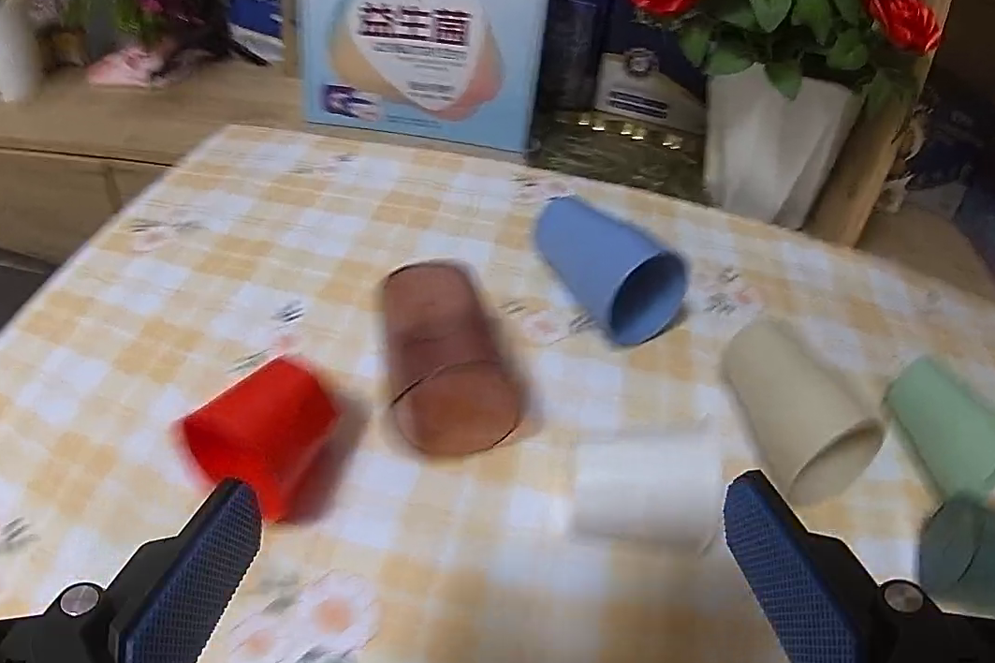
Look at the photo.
- The red cup @ (261, 435) or the box @ (423, 34): which one is farther away from the camera?
= box
- how long is the copper cup @ (454, 385) actually, not in the image
Answer in metres. Digits only.
= 0.106
- will need to grip the copper cup @ (454, 385), how wide is it
Answer in metres. Digits only.
= 0.059
- Identify whichever of the flower vase @ (771, 148) and the copper cup @ (454, 385) lies farther from the camera.
= flower vase
